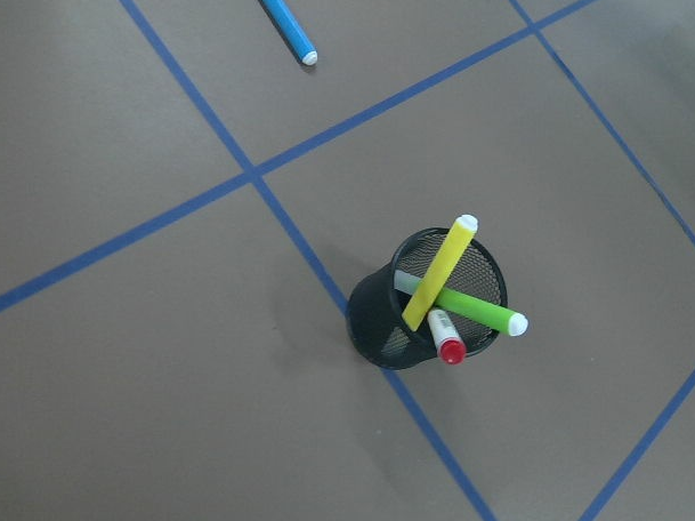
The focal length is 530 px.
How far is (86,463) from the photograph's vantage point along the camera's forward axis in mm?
341

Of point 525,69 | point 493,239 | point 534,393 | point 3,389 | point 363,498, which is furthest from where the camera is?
point 525,69

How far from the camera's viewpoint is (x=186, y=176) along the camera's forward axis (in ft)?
1.382

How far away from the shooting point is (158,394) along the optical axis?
367 mm

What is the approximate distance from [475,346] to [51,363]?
0.282 meters

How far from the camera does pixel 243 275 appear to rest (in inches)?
16.21

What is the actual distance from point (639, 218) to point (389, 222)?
301 millimetres

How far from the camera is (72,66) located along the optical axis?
41.8 centimetres

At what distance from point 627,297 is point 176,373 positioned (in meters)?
0.437

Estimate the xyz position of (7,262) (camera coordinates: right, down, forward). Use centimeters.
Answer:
(-23.1, 0.1, 36.2)

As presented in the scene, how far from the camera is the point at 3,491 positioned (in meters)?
0.323

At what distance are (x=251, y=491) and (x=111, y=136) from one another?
28.4 cm

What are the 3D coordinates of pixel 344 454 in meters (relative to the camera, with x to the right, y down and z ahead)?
(-0.003, 0.144, 0.396)

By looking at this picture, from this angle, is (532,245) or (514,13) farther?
(514,13)

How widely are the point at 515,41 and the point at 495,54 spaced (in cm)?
3.8

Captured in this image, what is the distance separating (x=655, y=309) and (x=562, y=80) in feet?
0.892

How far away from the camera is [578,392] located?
1.577 feet

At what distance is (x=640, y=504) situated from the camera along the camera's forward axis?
467mm

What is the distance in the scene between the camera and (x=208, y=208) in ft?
1.373

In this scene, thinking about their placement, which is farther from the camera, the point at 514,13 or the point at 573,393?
the point at 514,13

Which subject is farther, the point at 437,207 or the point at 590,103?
the point at 590,103

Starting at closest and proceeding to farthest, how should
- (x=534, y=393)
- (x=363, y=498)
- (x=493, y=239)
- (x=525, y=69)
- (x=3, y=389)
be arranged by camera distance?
(x=3, y=389), (x=363, y=498), (x=534, y=393), (x=493, y=239), (x=525, y=69)

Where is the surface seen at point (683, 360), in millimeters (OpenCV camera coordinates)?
(342, 102, 534)
